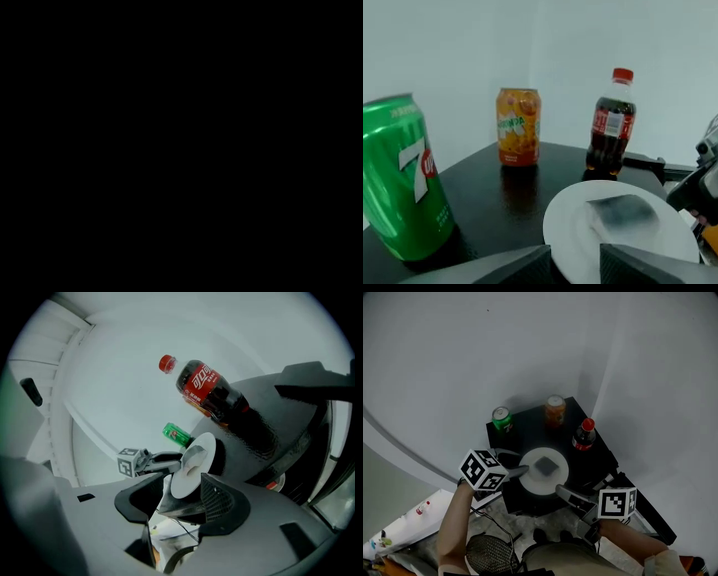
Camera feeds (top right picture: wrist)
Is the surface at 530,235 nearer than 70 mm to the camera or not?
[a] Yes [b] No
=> [b] No
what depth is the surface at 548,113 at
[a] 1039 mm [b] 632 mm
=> [b] 632 mm
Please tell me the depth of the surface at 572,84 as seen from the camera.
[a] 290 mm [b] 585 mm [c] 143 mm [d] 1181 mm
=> [b] 585 mm
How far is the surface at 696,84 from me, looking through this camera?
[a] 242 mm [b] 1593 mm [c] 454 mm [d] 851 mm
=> [c] 454 mm
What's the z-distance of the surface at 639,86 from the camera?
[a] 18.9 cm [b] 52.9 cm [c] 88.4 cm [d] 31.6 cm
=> [b] 52.9 cm
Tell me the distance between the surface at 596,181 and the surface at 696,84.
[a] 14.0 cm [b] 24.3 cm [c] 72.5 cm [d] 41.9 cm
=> [c] 72.5 cm
